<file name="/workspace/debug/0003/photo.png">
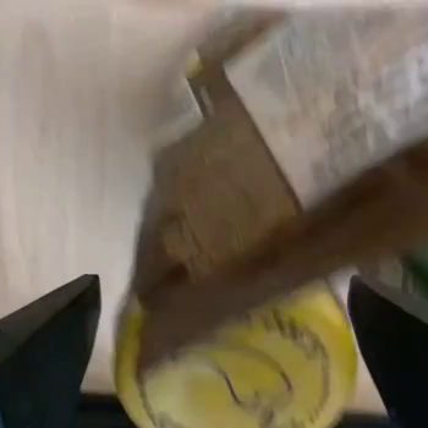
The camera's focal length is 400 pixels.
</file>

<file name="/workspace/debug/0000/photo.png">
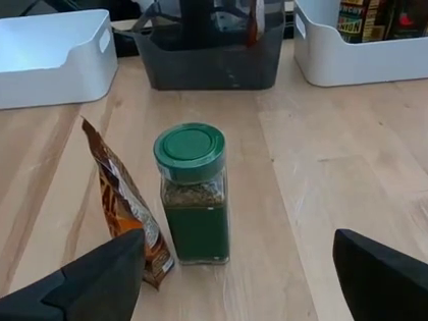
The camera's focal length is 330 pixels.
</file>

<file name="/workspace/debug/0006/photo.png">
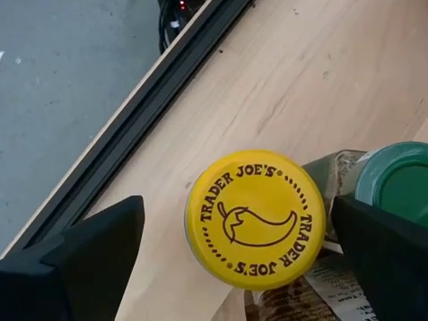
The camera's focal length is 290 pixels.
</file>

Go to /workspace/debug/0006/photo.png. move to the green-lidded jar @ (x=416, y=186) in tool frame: right 5.8cm, up 1.5cm, back 0.9cm
